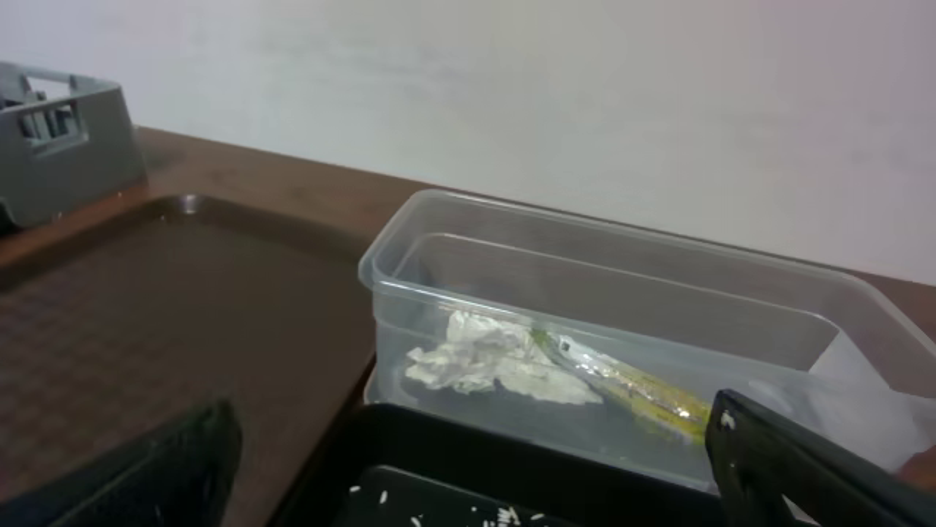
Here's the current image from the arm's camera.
Is 0.3 meters more than the distance from the fingertips to the black tray at (483, 454)? Reply YES or NO. YES.
Gripper aimed at the tub at (440, 264), within 0.05 meters? Reply YES or NO. NO.
how far forward must the claw go to be level with the tub at (440, 264) 0.253 meters.
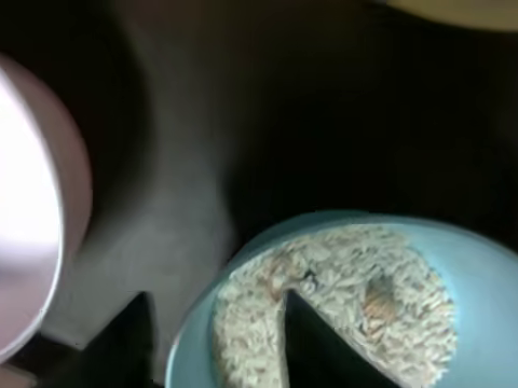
Is 0.04 meters more than the distance from the fingertips to the rice crumbs at (343, 269)? Reply YES or NO. NO.
how far forward must the claw go to be level with the light-blue bowl at (474, 323) 0.017 meters.
